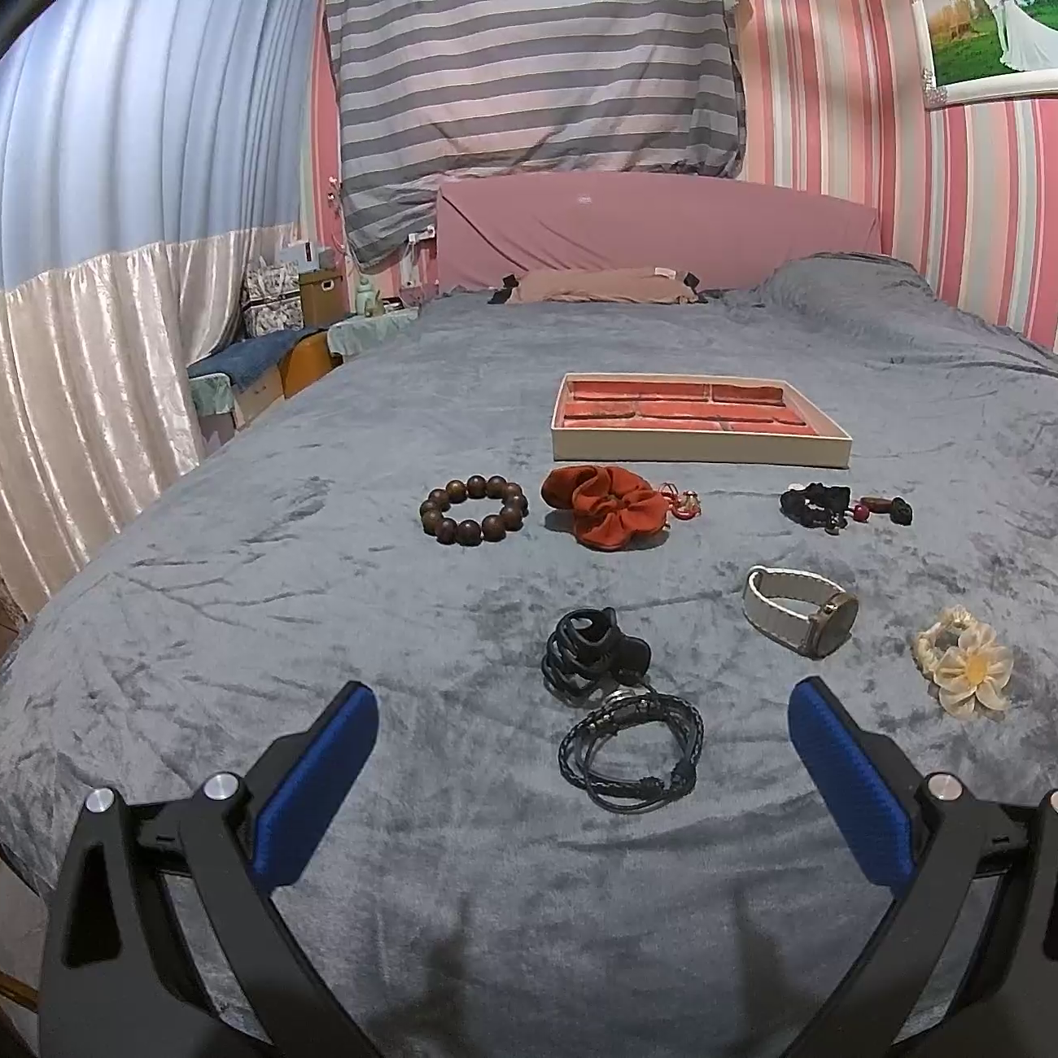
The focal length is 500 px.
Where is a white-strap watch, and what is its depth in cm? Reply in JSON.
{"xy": [820, 630], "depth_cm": 27.3}
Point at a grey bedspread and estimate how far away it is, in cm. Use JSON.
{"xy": [472, 909], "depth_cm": 16.1}
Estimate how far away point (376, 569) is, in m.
0.361
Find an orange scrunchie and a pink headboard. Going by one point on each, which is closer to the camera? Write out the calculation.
Orange scrunchie: at (617, 504), depth ≈ 38.7 cm
Pink headboard: at (730, 233), depth ≈ 178.0 cm
Depths: 38.7 < 178.0
Answer: orange scrunchie
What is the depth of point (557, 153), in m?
1.681
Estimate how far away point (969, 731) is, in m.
0.212
